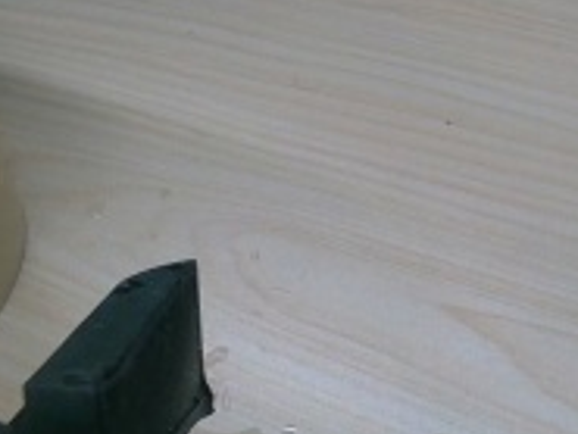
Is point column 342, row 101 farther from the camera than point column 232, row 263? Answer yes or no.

Yes

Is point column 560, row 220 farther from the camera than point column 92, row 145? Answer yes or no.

No

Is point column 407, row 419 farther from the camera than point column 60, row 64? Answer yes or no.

No

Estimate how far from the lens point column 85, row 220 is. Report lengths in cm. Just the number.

22.7

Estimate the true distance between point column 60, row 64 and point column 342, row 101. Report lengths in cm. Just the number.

11.8

